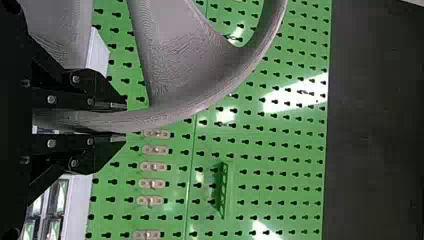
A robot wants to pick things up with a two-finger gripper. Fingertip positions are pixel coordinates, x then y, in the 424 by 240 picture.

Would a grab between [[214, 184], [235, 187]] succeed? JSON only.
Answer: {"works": true}

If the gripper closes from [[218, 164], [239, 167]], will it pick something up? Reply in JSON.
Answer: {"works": false, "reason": "off_balance"}

